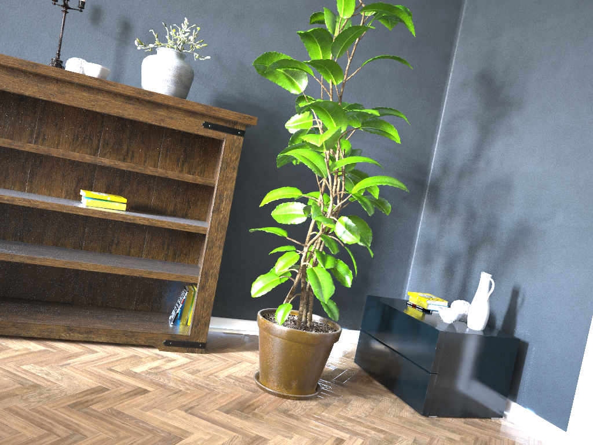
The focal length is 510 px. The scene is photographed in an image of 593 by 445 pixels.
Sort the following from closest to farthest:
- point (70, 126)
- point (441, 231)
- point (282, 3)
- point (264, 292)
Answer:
point (264, 292) < point (70, 126) < point (282, 3) < point (441, 231)

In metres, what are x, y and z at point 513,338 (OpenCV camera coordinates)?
(1.00, 0.49, 2.35)

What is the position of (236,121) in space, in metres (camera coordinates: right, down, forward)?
(-0.28, -0.51, 2.40)

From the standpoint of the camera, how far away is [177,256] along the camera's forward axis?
9.14ft

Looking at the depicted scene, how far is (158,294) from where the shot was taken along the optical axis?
109 inches

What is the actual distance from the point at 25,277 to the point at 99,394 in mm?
998

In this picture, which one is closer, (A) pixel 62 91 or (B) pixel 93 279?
(A) pixel 62 91

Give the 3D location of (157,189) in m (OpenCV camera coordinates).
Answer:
(-0.73, -0.22, 2.71)

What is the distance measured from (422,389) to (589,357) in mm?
681

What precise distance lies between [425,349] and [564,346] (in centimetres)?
60

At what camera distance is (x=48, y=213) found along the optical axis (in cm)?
254

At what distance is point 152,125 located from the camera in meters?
2.66

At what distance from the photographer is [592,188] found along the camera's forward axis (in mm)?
2227

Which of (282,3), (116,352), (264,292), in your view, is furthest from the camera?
(282,3)

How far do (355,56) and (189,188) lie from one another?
1.27m

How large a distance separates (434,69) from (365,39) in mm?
514

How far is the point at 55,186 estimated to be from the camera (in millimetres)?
2535

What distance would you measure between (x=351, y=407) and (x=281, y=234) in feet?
2.62

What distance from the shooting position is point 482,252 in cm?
278

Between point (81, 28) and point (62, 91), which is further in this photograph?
point (81, 28)

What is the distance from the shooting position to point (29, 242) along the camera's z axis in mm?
2525

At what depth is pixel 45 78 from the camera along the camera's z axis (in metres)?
2.13

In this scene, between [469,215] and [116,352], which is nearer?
[116,352]
